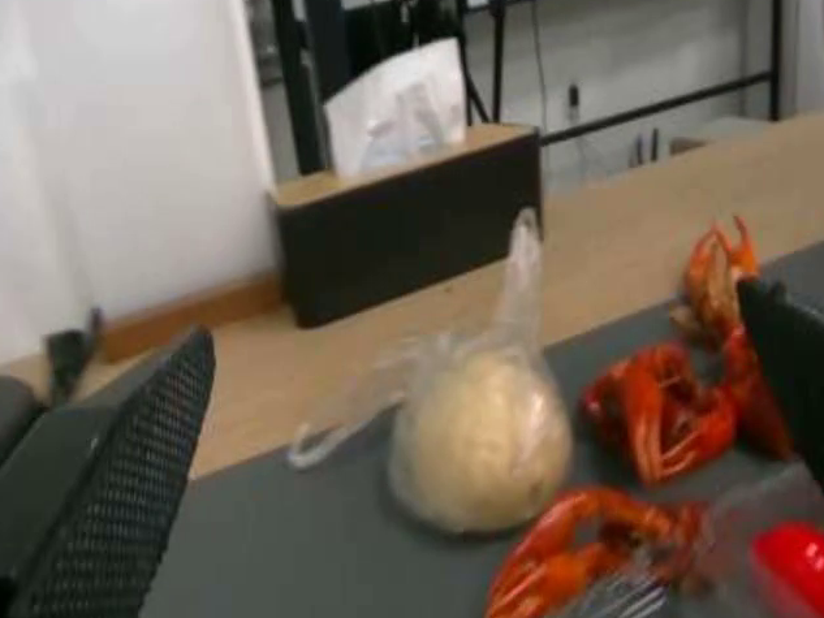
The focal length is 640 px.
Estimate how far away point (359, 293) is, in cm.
50.5
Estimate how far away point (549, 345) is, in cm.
41.6
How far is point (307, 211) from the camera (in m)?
0.475
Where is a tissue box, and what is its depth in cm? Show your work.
Pixel: (365, 240)
Opposite edges: (282, 259), (540, 183)
Apparent size = sqrt((540 - 282)^2 + (259 - 183)^2) = 269 px
Actual size: about 22.2 cm
Depth = focal length * actual size / apparent size = 640 * 22.2 / 269 = 52.8 cm
